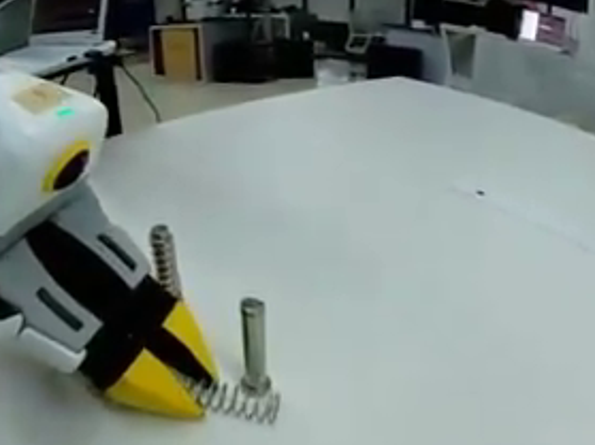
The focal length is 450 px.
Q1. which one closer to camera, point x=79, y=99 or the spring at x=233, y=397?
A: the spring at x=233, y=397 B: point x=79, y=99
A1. B

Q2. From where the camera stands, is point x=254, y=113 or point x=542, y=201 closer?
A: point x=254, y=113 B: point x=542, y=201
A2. B

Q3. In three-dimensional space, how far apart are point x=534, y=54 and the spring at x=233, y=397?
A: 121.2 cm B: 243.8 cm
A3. A

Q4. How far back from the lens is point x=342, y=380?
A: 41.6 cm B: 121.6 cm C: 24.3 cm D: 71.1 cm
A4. C

